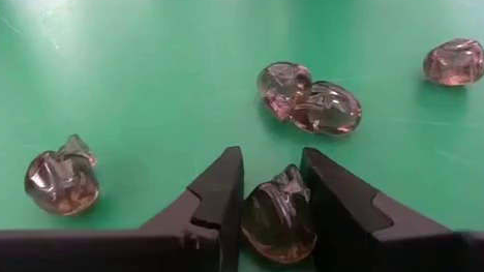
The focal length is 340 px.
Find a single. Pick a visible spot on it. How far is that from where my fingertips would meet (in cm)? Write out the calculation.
Where the fingertips would meet: pixel (272, 162), depth ≈ 10.9 cm
Single: pixel (454, 62), depth ≈ 12.5 cm
Forward = object depth − fingertip depth = 12.5 − 10.9 = 1.6 cm
Right of the fingertips ≈ 7.0 cm
Down from the fingertips ≈ -3.5 cm
Distance = √(forward² + right² + down²) = √(1.6² + 7.0² + (-3.5)²) = 8.0 cm
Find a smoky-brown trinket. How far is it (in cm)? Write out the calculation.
Position in the image: (276, 221)
Opposite edges: (259, 185), (306, 257)
Size in the image = √((306 − 259)² + (257 − 185)²) = 86 px
Actual size ≈ 2.2 cm
Distance = focal length × actual size / size in the image = 340 × 2.2 / 86 = 8.7 cm
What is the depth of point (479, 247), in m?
0.034
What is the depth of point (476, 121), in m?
0.122
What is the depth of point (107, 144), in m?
0.124
